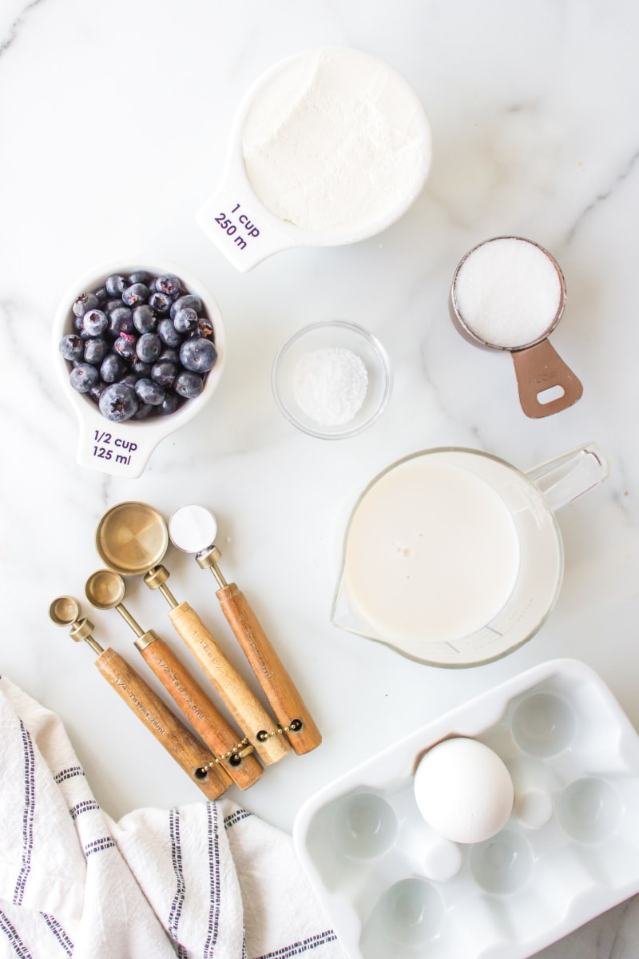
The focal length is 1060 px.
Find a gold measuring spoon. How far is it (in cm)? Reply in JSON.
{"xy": [145, 553], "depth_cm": 57.1}
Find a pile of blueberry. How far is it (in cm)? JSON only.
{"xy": [140, 346], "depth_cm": 50.9}
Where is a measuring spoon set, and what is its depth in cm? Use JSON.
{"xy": [216, 734], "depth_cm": 56.3}
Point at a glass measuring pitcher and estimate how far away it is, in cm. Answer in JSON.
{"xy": [459, 552], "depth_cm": 51.5}
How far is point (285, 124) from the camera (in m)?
0.519
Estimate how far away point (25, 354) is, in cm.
57.7
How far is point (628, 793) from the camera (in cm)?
52.7
